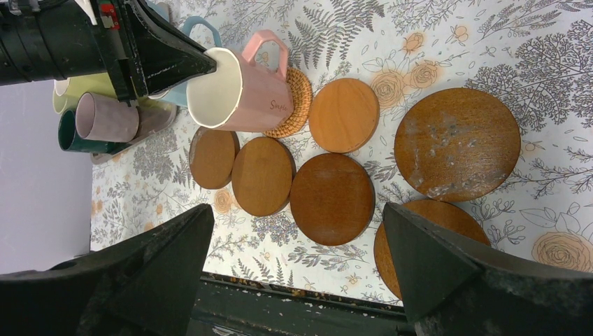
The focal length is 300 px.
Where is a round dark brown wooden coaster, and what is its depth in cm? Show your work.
Pixel: (332, 192)
Edge pixels: (332, 153), (332, 245)
Size in pixels = 245 - 153 = 92 px
Real size: about 10.7 cm
Distance from the camera = focal length * real size / size in pixels = 300 * 10.7 / 92 = 34.9 cm
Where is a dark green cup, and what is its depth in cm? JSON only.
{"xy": [73, 143], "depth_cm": 59.8}
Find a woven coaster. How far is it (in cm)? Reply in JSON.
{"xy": [299, 83], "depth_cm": 39.6}
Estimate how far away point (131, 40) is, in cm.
24.2
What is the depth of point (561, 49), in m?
0.254
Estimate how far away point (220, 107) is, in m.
0.338
